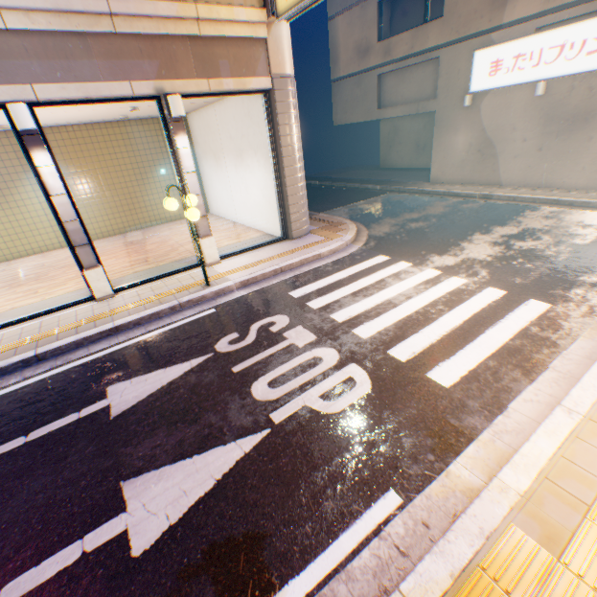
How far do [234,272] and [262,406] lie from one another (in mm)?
4704

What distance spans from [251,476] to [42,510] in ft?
7.59

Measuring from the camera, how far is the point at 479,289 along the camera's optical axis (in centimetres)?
644

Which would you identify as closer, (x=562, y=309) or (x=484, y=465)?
(x=484, y=465)

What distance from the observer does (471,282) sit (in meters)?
6.77

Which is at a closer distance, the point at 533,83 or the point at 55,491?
the point at 55,491

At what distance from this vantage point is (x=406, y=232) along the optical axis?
1027 cm

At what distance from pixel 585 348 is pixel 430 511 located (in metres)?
3.66

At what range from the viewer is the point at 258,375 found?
488 centimetres

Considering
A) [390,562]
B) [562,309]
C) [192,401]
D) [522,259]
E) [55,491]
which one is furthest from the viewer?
[522,259]

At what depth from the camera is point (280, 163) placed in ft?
30.2

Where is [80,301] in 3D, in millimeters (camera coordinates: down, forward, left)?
(69, 7561, 5416)

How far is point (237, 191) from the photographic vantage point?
12.3 m

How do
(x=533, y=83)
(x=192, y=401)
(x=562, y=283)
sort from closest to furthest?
(x=192, y=401) → (x=562, y=283) → (x=533, y=83)

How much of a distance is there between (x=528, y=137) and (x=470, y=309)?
36.0 feet

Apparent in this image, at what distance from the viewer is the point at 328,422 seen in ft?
13.0

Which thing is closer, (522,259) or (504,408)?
(504,408)

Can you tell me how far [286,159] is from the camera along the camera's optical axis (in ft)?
29.8

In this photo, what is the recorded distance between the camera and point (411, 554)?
264 cm

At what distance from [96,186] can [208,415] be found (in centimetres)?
1282

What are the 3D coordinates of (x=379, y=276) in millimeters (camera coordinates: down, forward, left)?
(-543, 7547, -1991)

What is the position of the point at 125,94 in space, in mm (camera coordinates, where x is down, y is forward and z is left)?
(-4399, 6553, 3742)

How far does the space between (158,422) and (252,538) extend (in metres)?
2.11
